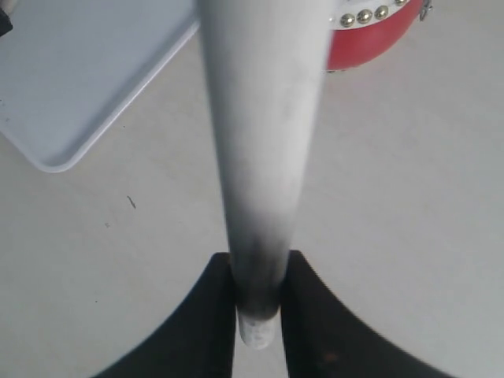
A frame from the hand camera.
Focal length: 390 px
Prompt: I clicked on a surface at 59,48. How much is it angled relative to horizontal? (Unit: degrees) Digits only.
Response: 1

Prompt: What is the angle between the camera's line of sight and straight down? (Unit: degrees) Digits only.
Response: 8

